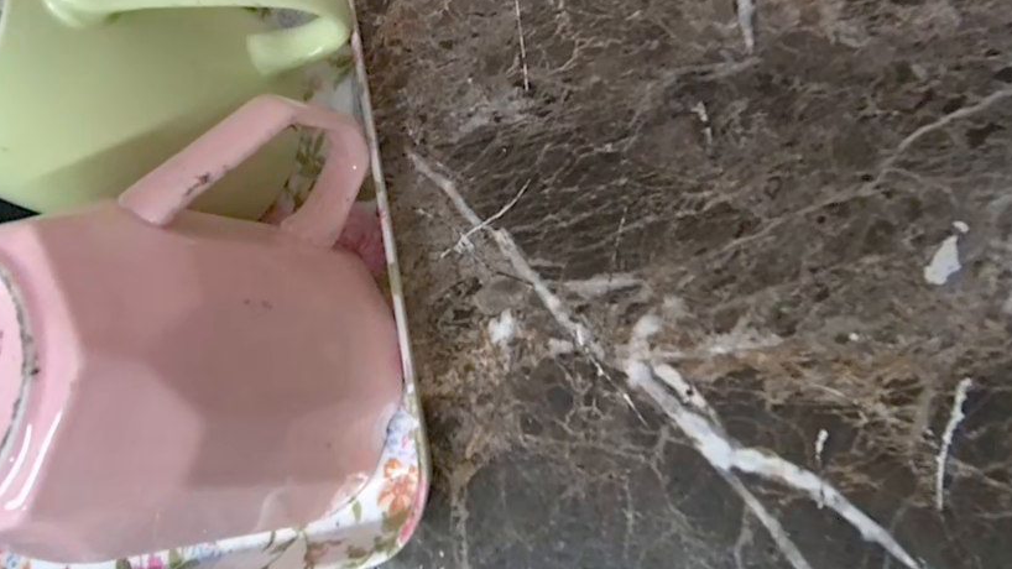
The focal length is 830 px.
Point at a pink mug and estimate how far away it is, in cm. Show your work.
Location: (146, 381)
Edge pixels: (109, 202), (171, 547)
Size in pixels = √((171 - 109)² + (547 - 202)²) = 351 px
Actual size ≈ 7.3 cm
Distance from the camera = focal length × actual size / size in pixels = 830 × 7.3 / 351 = 17.3 cm
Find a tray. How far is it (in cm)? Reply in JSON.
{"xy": [335, 546], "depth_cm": 23.7}
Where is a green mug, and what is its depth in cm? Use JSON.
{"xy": [55, 56], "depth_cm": 20.5}
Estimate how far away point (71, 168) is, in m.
0.219
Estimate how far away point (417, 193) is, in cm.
26.2
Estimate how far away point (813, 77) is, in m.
0.215
